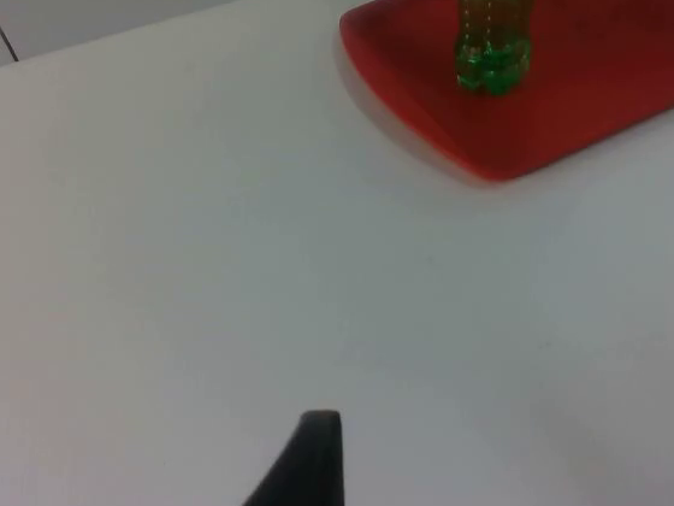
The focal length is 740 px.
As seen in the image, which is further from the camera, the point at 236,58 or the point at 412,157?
the point at 236,58

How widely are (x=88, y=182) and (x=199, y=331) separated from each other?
18.3 centimetres

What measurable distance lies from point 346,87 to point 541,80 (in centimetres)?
16.4

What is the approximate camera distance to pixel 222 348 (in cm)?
47.8

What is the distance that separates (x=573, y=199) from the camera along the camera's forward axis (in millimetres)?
528

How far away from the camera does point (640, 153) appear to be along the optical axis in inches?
21.68

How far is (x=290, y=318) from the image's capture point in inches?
19.20

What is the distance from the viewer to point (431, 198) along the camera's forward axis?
0.54m

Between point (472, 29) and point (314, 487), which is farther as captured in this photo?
point (472, 29)

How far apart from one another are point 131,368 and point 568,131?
1.191 ft

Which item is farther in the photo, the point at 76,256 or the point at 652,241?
the point at 76,256

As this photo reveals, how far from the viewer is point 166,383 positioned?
1.528 feet

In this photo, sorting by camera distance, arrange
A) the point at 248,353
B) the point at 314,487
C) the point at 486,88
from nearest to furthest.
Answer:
1. the point at 314,487
2. the point at 248,353
3. the point at 486,88

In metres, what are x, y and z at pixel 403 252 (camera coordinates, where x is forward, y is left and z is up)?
(0.514, -0.047, 0.000)

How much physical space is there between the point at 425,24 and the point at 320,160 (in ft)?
0.63

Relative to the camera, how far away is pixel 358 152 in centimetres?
58.4

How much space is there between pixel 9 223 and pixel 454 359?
353 mm

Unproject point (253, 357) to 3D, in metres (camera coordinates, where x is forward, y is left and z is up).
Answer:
(0.472, 0.053, -0.066)

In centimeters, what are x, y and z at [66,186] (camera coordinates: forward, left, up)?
(59.3, 21.3, 5.3)

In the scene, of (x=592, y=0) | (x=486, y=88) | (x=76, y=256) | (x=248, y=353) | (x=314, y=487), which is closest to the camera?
(x=314, y=487)

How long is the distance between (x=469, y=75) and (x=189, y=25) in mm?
288

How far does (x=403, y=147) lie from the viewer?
58.2 centimetres

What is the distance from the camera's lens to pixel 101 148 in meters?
0.62
